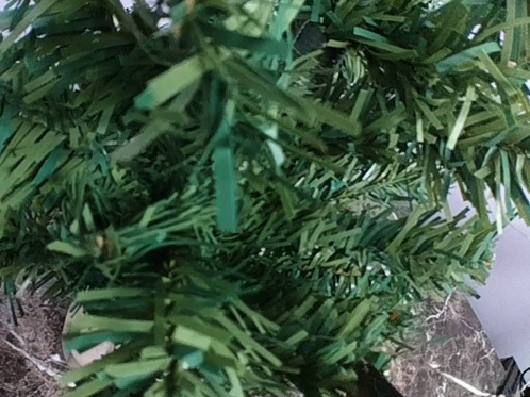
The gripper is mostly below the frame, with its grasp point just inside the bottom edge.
Operator: Which way is the tree from the fingertips, left or right, and how far? Tell me briefly.
Robot: 0.007 m to the left.
Operator: I'm the arm. In my wrist camera, how far is the tree above or below where I'm pointing? Tell me briefly.
Robot: Approximately 0.079 m up.
Operator: Need depth of the tree from the camera. Tell me briefly.
Robot: 0.050 m from the camera.
